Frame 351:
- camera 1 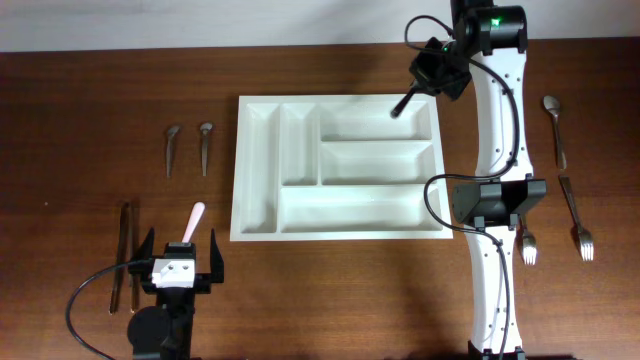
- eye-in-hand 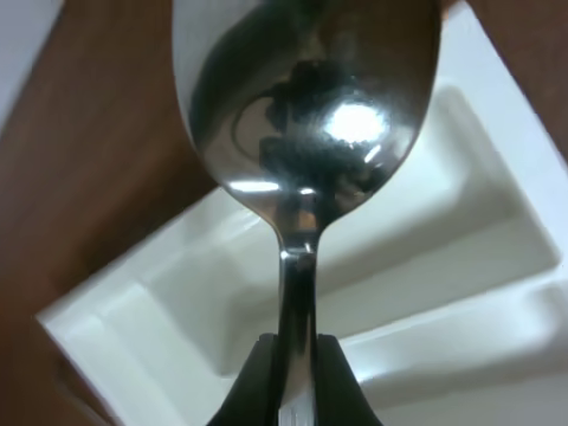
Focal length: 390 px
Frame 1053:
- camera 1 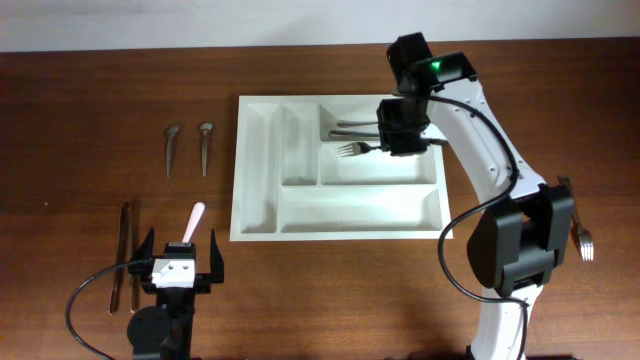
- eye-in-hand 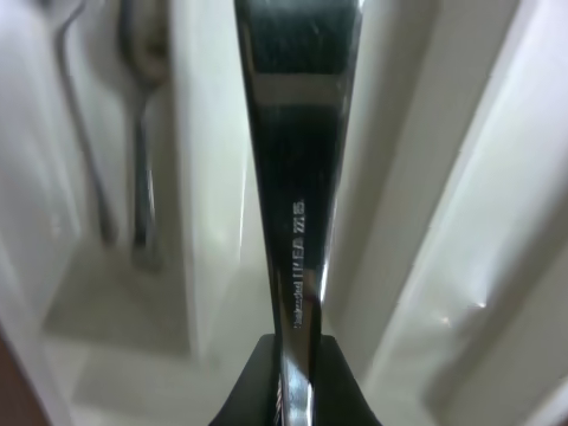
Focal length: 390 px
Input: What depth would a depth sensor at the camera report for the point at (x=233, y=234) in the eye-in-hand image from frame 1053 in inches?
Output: about 9.0in
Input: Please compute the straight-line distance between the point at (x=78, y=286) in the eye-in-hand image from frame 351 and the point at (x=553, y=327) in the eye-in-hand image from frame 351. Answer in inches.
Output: about 16.9in
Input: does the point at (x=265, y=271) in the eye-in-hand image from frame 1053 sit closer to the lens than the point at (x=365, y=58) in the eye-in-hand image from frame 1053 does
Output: no
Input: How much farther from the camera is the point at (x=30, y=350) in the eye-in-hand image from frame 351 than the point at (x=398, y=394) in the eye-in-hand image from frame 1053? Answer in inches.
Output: 9.3in
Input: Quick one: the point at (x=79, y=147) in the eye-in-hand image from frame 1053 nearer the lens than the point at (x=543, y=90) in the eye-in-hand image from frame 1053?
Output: no
